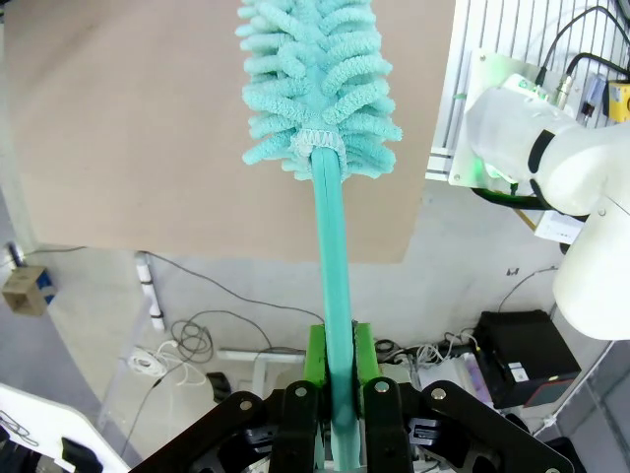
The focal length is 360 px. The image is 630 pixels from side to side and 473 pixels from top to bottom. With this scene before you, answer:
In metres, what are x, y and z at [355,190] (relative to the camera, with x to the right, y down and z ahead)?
(0.046, -0.065, 0.445)

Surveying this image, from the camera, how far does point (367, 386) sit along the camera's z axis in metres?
0.102

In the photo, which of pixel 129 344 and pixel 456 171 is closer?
pixel 456 171

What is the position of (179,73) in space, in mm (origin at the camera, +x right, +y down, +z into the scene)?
(-159, -192, 356)

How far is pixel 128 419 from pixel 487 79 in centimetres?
312.1

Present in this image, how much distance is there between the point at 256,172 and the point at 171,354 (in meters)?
1.824

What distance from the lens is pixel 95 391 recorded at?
7.065 ft

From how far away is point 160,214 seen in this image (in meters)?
0.452

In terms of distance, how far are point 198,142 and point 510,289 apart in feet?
5.778

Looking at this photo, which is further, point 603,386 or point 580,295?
point 603,386

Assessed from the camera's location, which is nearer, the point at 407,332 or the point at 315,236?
the point at 315,236

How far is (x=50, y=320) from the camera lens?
175.5 cm

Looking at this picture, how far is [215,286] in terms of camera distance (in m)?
1.633

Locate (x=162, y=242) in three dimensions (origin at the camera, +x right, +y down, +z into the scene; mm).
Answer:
(-223, 1, 477)

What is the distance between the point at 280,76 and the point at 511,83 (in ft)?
1.633

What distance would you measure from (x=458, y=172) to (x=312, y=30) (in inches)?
19.91

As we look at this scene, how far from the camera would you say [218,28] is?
332 mm

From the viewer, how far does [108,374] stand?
2.031 metres

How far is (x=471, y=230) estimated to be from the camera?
1.487m

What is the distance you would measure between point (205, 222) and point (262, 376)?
4.928 feet

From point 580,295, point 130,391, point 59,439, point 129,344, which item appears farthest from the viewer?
point 130,391

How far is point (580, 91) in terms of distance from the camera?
18.87 inches

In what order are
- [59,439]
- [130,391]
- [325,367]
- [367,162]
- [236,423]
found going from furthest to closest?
[130,391]
[59,439]
[367,162]
[325,367]
[236,423]
